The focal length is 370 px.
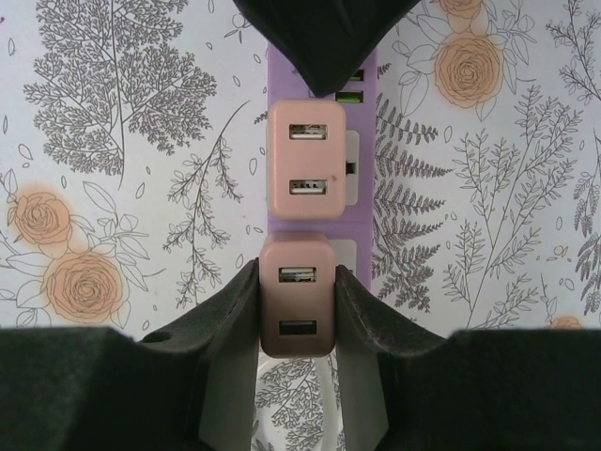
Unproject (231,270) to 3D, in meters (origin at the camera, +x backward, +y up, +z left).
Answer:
(-0.201, -0.025, 0.039)

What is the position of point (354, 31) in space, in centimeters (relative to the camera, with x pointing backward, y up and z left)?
(-12.4, 6.5, -1.8)

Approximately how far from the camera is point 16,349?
0.114ft

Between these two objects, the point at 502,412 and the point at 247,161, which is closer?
the point at 502,412

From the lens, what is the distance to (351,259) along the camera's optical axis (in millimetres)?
162

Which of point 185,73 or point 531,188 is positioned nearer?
point 185,73

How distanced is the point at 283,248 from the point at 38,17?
6.62 inches

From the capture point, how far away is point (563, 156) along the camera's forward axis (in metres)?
0.216

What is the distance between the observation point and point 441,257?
0.704 feet

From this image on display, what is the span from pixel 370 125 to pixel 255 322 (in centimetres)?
10.4

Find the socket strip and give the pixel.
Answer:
[319,228]

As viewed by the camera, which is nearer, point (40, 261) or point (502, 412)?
point (502, 412)

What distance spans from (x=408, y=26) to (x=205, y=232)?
15.4cm

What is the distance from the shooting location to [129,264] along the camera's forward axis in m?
0.194

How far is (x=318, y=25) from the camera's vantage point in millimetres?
120

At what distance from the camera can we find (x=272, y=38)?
117 millimetres

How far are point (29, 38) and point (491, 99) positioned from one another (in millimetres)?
240

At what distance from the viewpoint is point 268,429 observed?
0.067 metres
